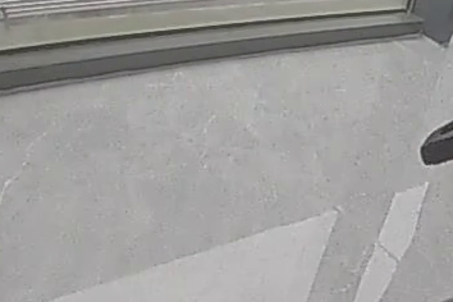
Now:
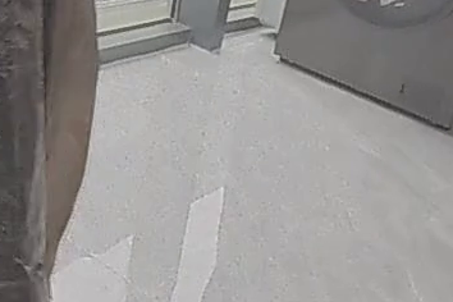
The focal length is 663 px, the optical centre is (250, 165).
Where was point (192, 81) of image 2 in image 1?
[420, 70]
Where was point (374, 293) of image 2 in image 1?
out of view
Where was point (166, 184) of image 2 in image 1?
[394, 153]
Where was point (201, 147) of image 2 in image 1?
[426, 126]
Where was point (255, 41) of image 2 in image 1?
out of view
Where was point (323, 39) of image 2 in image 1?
out of view
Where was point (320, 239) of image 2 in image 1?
out of view
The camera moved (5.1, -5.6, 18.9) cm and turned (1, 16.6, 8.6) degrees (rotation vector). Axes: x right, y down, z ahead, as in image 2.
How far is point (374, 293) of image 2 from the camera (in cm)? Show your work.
Match in image 1: out of view, so can't triangulate
Depth ~ 112.9 cm
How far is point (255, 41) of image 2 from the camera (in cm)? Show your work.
Match in image 1: out of view, so can't triangulate
Depth ~ 220.6 cm
